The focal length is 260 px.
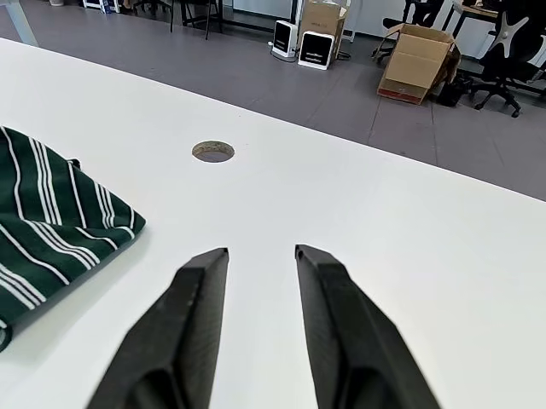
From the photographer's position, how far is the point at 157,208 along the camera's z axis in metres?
0.27

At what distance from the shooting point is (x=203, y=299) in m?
0.07

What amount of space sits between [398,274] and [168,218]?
23.1 cm

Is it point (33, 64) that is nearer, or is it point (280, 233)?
point (280, 233)

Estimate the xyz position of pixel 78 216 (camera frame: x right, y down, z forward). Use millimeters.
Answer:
(-170, -6, 228)

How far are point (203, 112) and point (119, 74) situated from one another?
204mm

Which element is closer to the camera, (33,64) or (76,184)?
(76,184)

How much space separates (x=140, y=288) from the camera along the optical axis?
0.21 meters

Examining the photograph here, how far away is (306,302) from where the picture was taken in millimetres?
83

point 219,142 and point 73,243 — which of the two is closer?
point 73,243

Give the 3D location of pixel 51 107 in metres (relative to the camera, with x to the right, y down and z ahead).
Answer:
(-0.326, -0.171, 0.382)

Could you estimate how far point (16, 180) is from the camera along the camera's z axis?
216mm

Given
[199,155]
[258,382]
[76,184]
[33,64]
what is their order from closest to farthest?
[258,382] < [76,184] < [199,155] < [33,64]

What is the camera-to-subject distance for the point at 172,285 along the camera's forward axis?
69mm

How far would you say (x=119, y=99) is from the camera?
16.49 inches

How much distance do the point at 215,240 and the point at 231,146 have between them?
0.17 meters

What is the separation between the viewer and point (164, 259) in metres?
0.23

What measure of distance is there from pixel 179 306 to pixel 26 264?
192 mm

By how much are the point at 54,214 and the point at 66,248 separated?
38mm

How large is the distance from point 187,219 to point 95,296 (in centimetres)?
10.2

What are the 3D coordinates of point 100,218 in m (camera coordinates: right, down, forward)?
(-0.155, -0.004, 0.235)

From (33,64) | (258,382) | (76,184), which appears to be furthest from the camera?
(33,64)

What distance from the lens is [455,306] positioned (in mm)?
228
